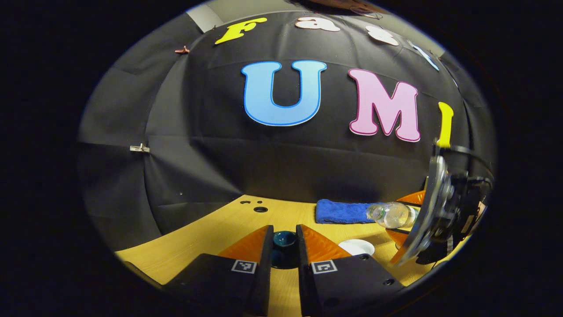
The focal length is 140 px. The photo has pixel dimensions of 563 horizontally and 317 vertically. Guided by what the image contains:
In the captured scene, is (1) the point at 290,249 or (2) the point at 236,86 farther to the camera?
(2) the point at 236,86

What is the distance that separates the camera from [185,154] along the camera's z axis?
1.664ft

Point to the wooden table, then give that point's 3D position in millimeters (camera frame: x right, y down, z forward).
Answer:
[207, 233], at (-202, 226, 291)

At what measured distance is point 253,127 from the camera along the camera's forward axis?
48.9cm

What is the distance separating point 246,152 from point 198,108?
31.3 centimetres

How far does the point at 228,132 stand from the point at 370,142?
1.785 ft

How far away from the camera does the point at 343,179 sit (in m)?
0.495

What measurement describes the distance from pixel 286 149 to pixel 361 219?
1.278 ft

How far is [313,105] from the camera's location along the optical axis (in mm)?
436

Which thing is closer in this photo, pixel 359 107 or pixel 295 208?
pixel 359 107

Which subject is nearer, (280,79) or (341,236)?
(341,236)

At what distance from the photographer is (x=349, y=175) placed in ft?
1.588

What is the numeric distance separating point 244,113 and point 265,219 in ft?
1.417

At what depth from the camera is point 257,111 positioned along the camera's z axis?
17.98 inches

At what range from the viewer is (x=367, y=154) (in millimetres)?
446

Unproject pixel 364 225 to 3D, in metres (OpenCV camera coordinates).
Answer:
(0.277, 0.246, 0.356)

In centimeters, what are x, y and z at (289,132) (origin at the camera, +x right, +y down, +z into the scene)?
(2.7, -10.7, 47.4)

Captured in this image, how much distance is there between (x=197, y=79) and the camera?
1.493ft
